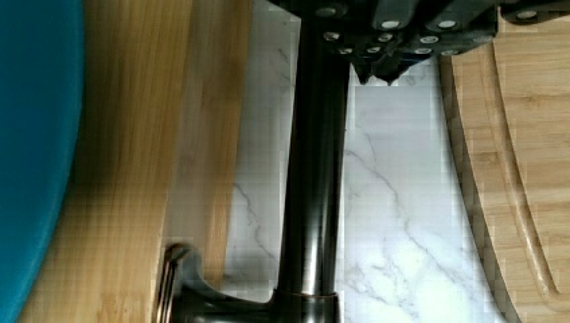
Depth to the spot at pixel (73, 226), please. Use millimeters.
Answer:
approx. 100 mm
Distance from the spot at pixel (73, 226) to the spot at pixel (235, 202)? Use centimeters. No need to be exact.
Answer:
approx. 13 cm
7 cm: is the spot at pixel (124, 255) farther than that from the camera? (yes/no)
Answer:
yes
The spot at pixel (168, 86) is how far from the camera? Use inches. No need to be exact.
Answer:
approx. 4 in
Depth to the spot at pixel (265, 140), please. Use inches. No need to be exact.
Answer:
approx. 9 in
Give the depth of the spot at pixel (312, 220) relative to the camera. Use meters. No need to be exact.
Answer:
approx. 0.12 m
